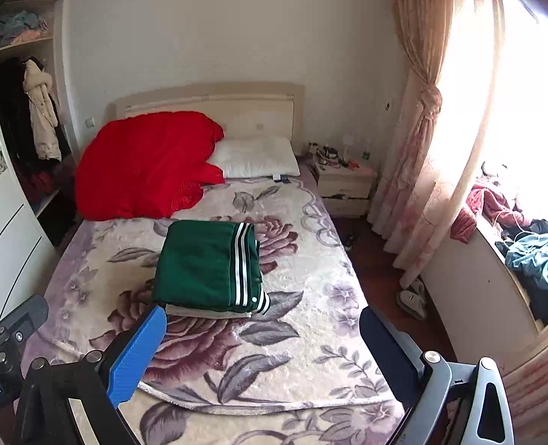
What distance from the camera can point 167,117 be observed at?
1.289 metres

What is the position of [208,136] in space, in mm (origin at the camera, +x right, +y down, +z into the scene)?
(-388, -528, 1325)

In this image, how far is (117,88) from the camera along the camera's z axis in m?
1.293

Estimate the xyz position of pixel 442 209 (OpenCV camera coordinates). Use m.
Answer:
(1.154, -0.111, 1.301)

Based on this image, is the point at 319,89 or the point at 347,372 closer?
the point at 347,372

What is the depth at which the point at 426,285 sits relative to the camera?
5.109 ft

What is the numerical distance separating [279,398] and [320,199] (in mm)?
1038

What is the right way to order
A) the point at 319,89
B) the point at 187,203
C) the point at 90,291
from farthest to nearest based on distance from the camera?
1. the point at 319,89
2. the point at 187,203
3. the point at 90,291

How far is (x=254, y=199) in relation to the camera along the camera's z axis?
1242 mm

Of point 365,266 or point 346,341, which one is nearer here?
point 346,341

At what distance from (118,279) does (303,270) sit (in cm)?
73.4

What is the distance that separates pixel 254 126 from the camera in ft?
5.558

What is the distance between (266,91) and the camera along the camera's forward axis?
1.583 meters

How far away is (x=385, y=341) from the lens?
0.336ft

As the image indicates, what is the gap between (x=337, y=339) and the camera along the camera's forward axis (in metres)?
0.641

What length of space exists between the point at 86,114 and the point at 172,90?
2.656 ft

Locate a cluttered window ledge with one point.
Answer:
(521, 255)

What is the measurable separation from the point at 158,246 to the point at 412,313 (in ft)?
5.512
